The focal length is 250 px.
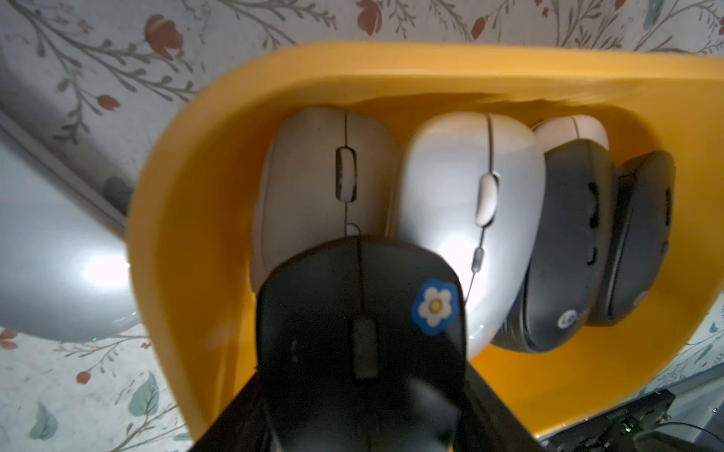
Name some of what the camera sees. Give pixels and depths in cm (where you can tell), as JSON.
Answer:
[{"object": "blue flower sticker", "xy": [435, 307], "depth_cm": 6.2}, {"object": "white mouse", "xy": [309, 188], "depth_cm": 8.2}, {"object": "box wall", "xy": [188, 196]}]

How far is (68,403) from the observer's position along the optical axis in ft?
0.421

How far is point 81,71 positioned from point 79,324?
0.290 ft

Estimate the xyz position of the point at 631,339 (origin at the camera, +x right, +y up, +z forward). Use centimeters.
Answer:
(15.9, -6.2, 14.9)

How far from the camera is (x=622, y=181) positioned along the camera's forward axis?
11.4 cm

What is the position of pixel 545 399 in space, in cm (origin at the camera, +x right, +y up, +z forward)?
(9.9, -8.7, 13.5)

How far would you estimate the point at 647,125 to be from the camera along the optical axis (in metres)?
0.130

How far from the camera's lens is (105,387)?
5.13 inches

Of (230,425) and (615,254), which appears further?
(615,254)

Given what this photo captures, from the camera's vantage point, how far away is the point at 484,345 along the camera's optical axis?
0.099m

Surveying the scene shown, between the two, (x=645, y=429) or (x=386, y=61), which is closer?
(x=386, y=61)

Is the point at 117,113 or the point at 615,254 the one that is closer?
the point at 117,113

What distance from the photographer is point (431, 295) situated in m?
0.061

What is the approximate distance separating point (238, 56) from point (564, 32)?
0.508 feet

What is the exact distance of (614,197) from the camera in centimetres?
10.5

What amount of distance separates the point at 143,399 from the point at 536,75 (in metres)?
0.217

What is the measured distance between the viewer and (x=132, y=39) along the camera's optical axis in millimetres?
88

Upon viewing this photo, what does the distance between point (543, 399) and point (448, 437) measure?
4.03 inches
